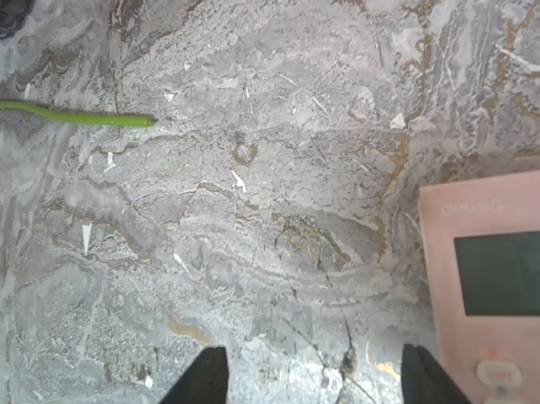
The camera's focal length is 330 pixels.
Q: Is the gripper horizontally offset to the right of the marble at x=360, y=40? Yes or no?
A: no
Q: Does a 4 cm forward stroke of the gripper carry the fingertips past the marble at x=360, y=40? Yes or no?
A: no
